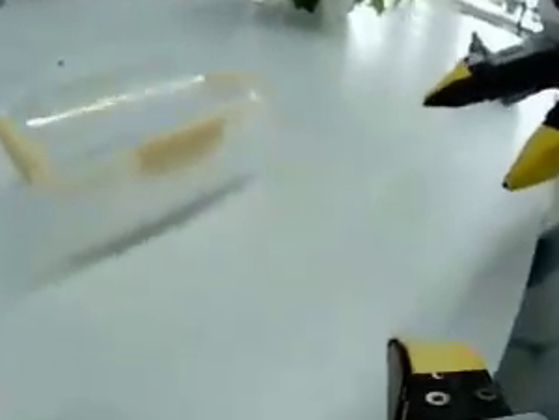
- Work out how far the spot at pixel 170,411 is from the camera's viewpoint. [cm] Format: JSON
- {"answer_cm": 17.0}
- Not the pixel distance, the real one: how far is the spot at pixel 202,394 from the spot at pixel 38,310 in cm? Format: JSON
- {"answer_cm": 10.4}
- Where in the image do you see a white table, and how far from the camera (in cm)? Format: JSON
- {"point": [194, 310], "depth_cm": 21.9}
